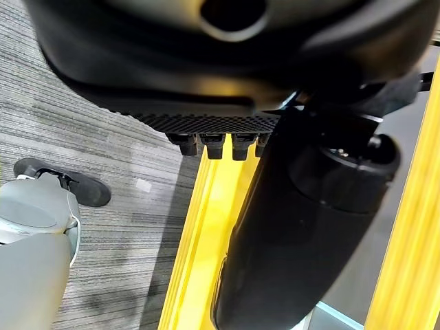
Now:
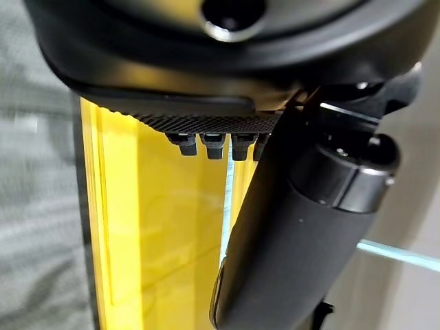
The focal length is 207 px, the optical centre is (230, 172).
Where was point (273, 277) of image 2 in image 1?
moved
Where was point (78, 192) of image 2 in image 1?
[161, 242]
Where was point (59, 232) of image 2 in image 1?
[135, 275]
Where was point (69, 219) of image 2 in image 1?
[146, 265]
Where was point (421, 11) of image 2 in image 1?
on the gripper
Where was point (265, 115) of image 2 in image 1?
on the gripper
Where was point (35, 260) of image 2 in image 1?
[109, 298]
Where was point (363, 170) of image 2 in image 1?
moved
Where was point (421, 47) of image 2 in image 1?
on the gripper
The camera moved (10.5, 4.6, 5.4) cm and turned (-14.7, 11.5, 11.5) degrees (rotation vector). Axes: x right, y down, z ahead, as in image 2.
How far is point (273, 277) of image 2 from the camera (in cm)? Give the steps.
In image 1: it moved, so can't triangulate
Depth by eye ≈ 8.8 cm
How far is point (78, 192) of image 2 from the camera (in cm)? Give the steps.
In image 1: (161, 242)
Lens distortion: small
With the camera's turn undone = (161, 242) rotated by (14.7, -11.5, -11.5) degrees = (128, 207)
Parallax in x = 128 − 78 = 50 px
Pixels from centre = 128 − 230 = -102 px
Depth = (focal length × move right − pixels from centre × move ahead) ÷ parallax = (207 × 10.5 − (-102) × 5.4) ÷ 50 = (2173.5 − (-550.8)) ÷ 50 = 2724.3 ÷ 50 = 54.5 cm
